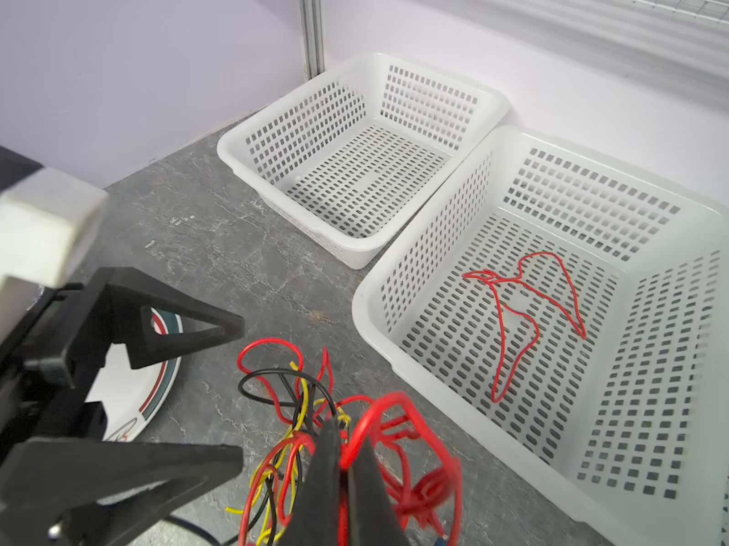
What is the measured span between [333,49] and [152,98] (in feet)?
1.254

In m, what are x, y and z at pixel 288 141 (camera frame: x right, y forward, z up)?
(-0.119, 0.460, 0.191)

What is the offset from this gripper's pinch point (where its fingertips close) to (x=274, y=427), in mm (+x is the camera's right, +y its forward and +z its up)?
(-84, 217, -101)

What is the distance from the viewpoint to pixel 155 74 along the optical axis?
19.16 inches

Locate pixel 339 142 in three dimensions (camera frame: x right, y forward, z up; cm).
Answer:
(-4.7, 53.6, 21.9)

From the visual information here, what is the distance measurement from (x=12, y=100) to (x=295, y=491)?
625 mm

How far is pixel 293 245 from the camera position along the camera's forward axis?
1.412 feet

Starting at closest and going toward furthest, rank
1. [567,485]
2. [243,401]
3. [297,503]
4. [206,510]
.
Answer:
[297,503]
[567,485]
[206,510]
[243,401]

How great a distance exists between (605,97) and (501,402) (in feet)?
1.199

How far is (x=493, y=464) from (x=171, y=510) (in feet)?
0.918

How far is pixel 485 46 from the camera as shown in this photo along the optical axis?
450 mm

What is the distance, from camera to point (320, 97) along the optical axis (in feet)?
1.555

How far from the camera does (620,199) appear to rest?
38.6 cm

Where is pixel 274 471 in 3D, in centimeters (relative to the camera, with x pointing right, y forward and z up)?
(-8.1, 27.4, -16.6)

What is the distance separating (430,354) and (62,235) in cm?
32.6

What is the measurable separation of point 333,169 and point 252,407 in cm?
35.6

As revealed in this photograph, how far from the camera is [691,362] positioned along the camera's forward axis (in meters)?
0.278

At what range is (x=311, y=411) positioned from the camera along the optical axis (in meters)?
0.297

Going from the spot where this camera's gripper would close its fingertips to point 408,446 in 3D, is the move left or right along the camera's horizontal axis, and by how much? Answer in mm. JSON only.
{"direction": "right", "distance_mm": 51}

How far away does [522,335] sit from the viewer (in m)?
0.369

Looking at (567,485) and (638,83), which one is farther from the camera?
(638,83)

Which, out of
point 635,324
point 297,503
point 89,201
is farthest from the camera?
point 635,324

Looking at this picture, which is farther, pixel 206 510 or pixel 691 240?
pixel 691 240

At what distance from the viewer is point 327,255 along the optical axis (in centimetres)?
42.4

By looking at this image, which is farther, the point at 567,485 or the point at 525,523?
the point at 525,523

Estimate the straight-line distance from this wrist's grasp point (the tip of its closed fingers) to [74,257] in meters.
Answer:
0.107

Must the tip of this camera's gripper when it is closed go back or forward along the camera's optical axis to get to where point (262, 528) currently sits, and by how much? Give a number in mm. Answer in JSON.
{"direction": "back", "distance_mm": 36}
